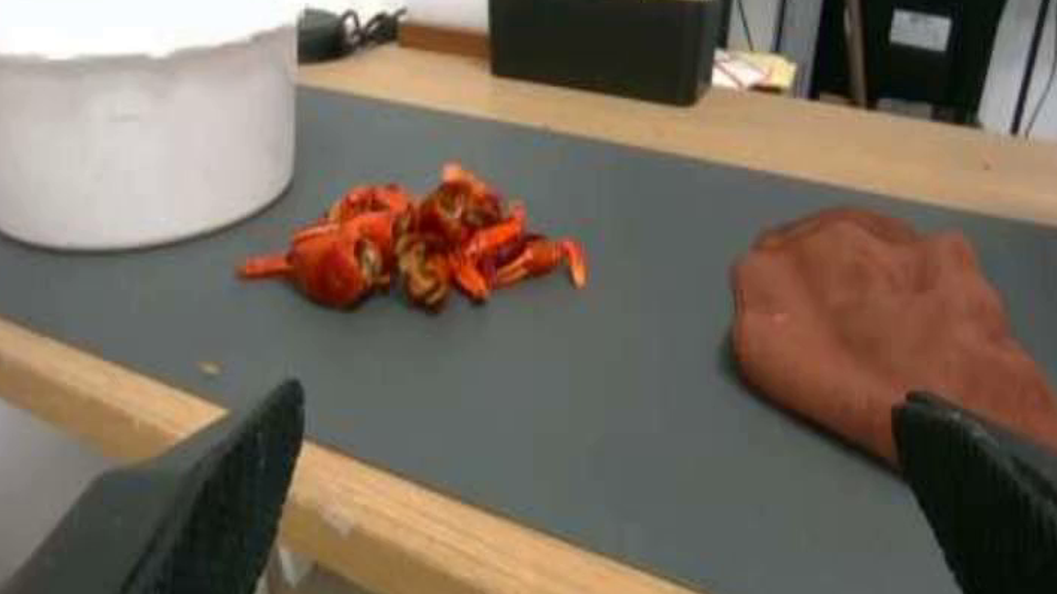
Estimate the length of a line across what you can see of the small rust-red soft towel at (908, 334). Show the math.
Physical size ≈ 13.3 cm
Opposite edges: (735, 343), (1008, 330)
Size in pixels = √((1008 − 735)² + (343 − 330)²) = 273 px
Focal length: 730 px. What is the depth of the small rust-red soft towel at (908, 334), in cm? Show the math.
Distance from the camera = focal length × physical size / size in pixels = 730 × 13.3 / 273 = 35.6 cm
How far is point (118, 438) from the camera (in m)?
0.32
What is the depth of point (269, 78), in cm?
44.9
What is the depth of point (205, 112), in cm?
41.9
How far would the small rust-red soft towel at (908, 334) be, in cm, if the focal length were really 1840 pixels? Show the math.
Distance from the camera = focal length × physical size / size in pixels = 1840 × 13.3 / 273 = 89.6 cm
